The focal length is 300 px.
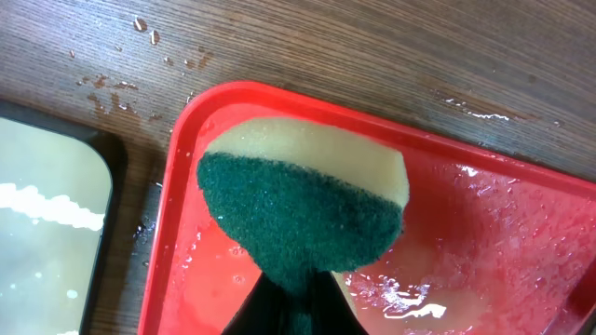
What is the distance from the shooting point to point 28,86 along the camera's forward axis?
0.188m

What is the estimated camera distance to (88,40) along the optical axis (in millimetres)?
184

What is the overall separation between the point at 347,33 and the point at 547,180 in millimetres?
208

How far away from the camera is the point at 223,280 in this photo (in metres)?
0.248

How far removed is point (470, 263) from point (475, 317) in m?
0.068

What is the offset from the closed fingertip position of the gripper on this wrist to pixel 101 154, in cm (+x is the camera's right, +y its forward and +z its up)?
(-11.7, 8.4, 4.2)

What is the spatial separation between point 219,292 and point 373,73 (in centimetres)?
21.2

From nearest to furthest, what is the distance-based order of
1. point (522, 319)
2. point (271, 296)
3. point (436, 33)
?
1. point (271, 296)
2. point (436, 33)
3. point (522, 319)

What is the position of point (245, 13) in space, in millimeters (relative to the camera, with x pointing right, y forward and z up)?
(-34, 190, 98)

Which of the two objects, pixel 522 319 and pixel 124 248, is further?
pixel 522 319

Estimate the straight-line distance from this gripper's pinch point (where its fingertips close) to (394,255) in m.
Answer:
0.189

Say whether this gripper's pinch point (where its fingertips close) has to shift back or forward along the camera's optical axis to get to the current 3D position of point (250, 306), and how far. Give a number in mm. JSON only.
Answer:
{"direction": "back", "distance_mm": 30}

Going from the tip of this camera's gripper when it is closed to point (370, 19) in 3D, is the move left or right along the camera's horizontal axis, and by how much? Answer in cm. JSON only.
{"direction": "right", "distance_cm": 4.8}

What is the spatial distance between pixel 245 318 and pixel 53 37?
0.214m

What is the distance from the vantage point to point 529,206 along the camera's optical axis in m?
0.260

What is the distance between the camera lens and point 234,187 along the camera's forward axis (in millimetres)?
80

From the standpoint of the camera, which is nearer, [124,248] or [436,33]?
[436,33]

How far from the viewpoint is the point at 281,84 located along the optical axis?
20.6 centimetres

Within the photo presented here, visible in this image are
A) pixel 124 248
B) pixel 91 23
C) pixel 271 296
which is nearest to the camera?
pixel 271 296

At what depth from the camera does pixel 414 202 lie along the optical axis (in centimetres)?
24.5

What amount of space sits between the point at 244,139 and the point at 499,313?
341 mm

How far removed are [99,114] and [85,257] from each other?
11.0cm

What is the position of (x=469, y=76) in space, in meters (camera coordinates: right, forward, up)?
(0.125, 0.220, 0.067)

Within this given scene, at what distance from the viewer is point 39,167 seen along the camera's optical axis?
0.200 meters

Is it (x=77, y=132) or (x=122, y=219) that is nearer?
(x=77, y=132)

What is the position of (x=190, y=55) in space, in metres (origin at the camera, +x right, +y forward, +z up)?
(-0.070, 0.193, 0.073)

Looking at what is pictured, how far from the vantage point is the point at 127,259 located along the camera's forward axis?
23.3 centimetres
